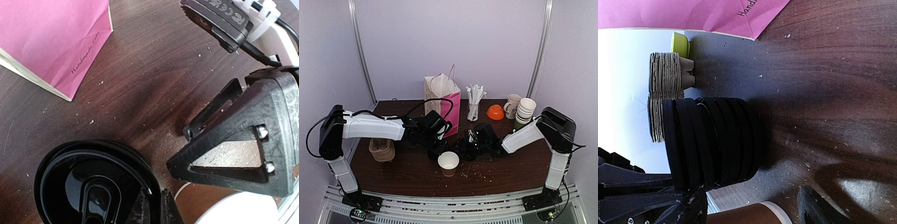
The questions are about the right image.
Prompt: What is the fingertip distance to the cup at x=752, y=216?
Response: roughly 48 millimeters

